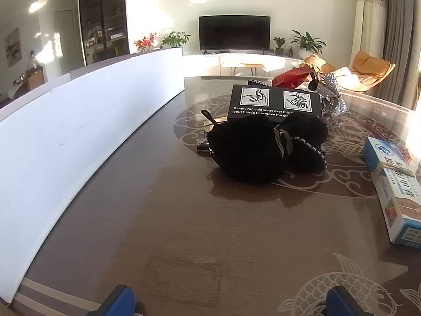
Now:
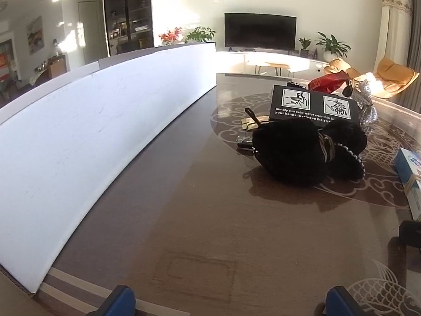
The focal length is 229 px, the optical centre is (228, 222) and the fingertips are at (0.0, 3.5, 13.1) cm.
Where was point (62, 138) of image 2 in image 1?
[28, 154]
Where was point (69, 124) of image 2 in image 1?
[34, 140]
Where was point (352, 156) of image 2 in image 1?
[310, 148]
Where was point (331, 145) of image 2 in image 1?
[287, 139]
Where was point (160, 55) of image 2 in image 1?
[125, 63]
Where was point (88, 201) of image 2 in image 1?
[54, 213]
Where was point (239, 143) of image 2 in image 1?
[198, 146]
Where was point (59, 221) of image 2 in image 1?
[28, 233]
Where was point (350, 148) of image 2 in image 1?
[308, 141]
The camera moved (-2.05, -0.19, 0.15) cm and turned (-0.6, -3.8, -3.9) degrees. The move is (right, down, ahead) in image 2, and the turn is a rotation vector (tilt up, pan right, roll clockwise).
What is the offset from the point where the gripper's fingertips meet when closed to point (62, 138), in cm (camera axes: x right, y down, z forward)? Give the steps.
In image 1: (28, 154)
Lens distortion: too large to triangulate
Depth by eye ~ 11.7 cm
Right of the camera ~ -11.2 cm
Down from the camera ~ -5.7 cm
From the fingertips = (right, down, depth) - fingertips = (-11.2, -5.7, 11.7) - (0.0, 3.5, 13.1) = (-11.2, -9.2, -1.4) cm
Is that point where the fingertips would close? no
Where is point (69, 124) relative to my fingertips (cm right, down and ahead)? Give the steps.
In image 1: (34, 140)
Lens distortion: too large to triangulate
Depth by eye ~ 11.9 cm
Right of the camera ~ -11.0 cm
Down from the camera ~ -6.8 cm
From the fingertips = (right, down, depth) - fingertips = (-11.0, -6.8, 11.9) - (0.0, 3.5, 13.1) = (-11.0, -10.3, -1.2) cm
Is that point where the fingertips would close? no
